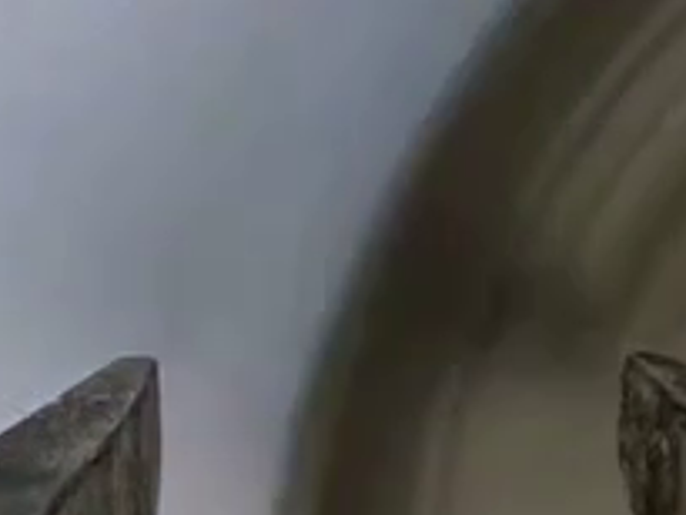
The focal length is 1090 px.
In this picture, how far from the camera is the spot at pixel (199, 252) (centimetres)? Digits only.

10.8

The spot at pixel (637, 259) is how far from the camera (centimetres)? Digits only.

10.7

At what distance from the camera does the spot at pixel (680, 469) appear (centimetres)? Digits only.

9.3

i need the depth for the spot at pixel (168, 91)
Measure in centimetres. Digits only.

10.3

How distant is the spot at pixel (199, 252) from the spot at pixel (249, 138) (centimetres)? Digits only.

1.4

